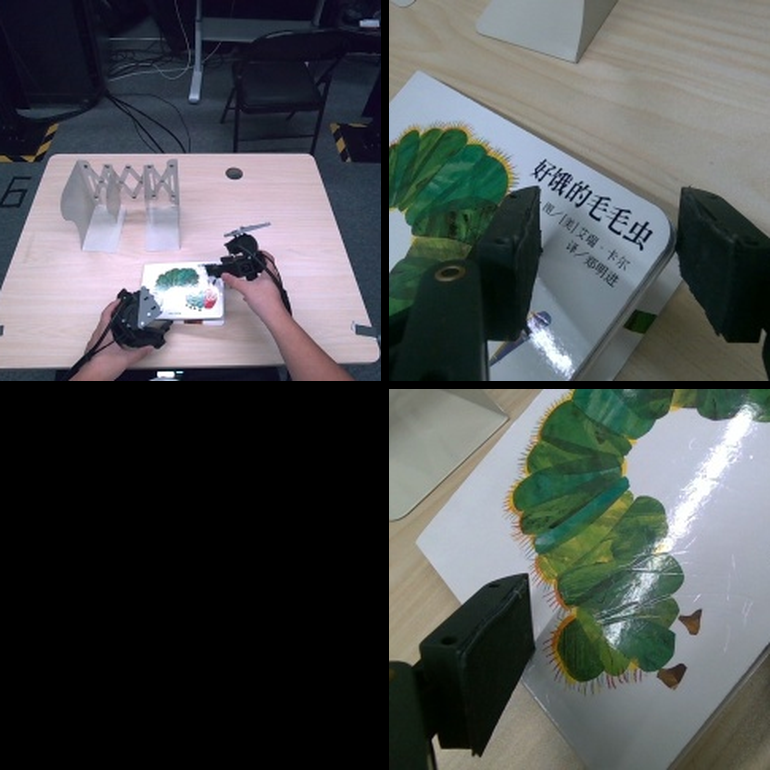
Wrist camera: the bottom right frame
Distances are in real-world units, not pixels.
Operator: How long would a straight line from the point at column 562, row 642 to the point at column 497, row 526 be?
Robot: around 5.0cm
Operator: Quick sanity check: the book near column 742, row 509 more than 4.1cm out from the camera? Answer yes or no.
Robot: yes
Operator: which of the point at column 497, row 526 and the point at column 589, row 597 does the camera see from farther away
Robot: the point at column 497, row 526
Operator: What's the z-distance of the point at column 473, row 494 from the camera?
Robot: around 13.7cm
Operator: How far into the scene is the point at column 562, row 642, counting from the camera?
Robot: around 9.3cm
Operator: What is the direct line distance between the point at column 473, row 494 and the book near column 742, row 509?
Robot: around 9.9cm
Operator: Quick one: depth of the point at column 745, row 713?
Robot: around 9.1cm
